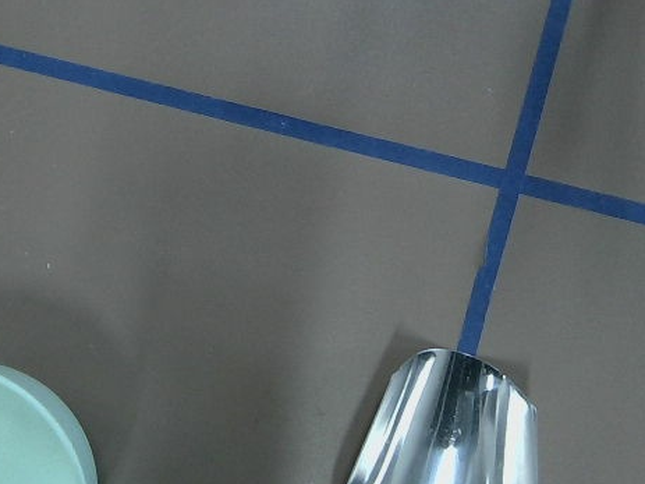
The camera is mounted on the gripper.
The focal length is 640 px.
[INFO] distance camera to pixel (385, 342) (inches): 13
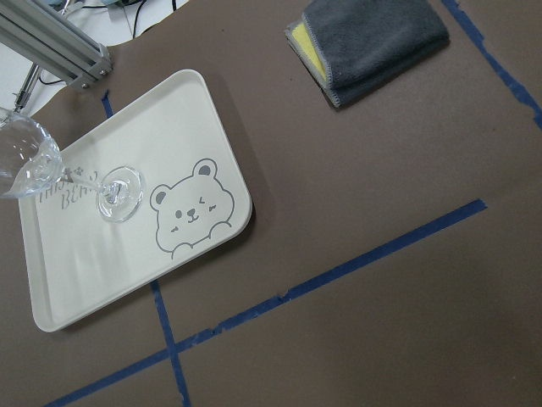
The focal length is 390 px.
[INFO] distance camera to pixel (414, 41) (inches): 14
